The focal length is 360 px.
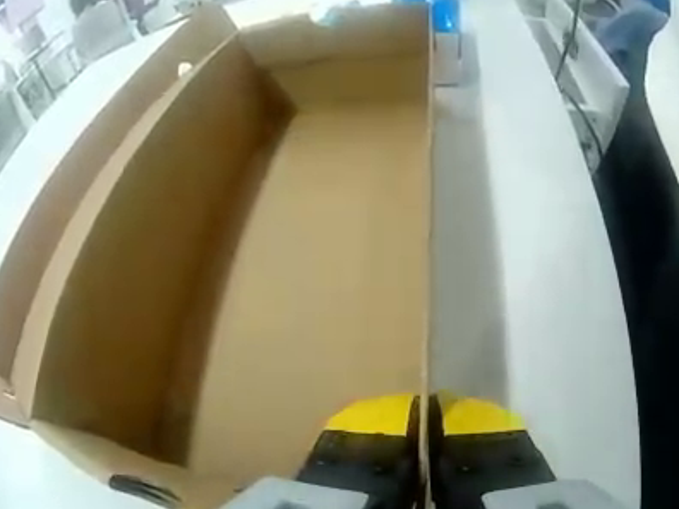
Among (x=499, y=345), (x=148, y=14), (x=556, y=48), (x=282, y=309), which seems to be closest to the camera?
(x=499, y=345)

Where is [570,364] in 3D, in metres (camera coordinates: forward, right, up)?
(0.143, 0.108, -0.055)

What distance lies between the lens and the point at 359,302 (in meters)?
0.189

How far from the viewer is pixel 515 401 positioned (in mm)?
142

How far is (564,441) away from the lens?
0.408 ft

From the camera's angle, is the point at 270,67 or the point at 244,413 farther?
the point at 270,67

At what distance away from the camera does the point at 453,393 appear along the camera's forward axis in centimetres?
15.2

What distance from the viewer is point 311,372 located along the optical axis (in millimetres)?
174

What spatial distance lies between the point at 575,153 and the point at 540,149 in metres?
0.027

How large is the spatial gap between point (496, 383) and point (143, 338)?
179mm

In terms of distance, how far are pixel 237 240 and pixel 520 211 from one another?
0.178 meters

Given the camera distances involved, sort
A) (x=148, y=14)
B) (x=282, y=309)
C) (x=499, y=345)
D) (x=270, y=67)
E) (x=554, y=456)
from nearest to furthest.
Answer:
(x=554, y=456) → (x=499, y=345) → (x=282, y=309) → (x=270, y=67) → (x=148, y=14)

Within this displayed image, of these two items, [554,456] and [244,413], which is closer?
[554,456]

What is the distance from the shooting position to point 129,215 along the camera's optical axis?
16.5cm

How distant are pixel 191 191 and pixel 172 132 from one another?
3.8 cm

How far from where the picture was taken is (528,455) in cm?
6.4

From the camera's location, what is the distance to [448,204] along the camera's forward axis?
211 mm

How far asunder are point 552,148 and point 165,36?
80.7 cm

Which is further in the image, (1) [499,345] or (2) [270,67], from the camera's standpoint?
(2) [270,67]

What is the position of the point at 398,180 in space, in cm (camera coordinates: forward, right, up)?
(22.9, 3.8, 4.8)

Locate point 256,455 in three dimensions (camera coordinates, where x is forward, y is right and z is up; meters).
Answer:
(0.156, -0.045, -0.097)

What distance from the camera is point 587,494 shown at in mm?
44

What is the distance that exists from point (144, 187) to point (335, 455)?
16.6cm
